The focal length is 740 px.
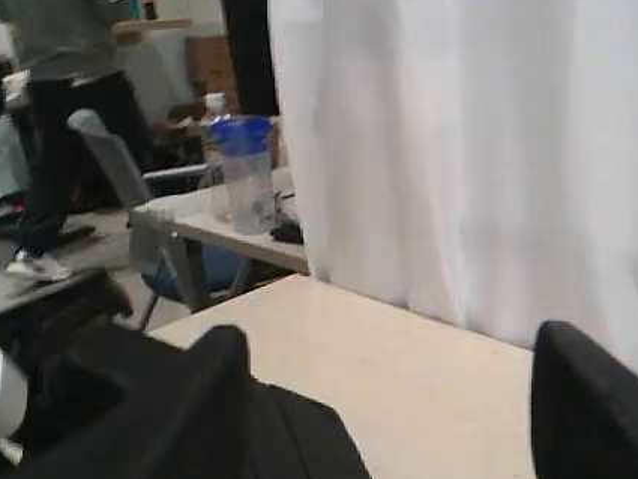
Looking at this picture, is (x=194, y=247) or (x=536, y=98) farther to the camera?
(x=194, y=247)

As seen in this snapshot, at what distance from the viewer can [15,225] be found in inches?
143.59

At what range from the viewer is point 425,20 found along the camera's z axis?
2.256 ft

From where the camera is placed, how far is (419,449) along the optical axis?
605 millimetres

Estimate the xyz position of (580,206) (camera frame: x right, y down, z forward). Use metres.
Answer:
(0.228, -0.029, 0.634)

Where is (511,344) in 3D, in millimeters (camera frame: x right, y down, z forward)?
(197, 108, 755)

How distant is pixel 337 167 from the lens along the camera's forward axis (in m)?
0.865

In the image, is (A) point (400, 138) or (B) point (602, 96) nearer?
(B) point (602, 96)

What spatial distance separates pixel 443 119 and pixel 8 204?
11.313 ft

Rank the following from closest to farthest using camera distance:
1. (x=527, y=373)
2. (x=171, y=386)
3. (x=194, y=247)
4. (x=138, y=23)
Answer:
1. (x=171, y=386)
2. (x=527, y=373)
3. (x=194, y=247)
4. (x=138, y=23)

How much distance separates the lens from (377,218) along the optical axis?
0.842 m

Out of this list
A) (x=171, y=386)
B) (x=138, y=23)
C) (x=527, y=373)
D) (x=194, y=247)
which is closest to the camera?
(x=171, y=386)

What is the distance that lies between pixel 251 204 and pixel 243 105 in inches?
11.08

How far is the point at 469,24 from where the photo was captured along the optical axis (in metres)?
0.654

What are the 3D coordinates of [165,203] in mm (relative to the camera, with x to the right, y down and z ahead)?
(-271, -65, 1337)

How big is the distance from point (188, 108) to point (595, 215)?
3.965m

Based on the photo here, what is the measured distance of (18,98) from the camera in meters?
3.222

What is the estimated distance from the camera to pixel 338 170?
86.5cm

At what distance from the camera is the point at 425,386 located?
2.287 feet

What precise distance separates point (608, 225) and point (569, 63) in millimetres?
142

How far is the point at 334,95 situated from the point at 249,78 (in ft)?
1.775

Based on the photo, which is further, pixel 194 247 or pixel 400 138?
pixel 194 247

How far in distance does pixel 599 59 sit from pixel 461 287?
0.296m
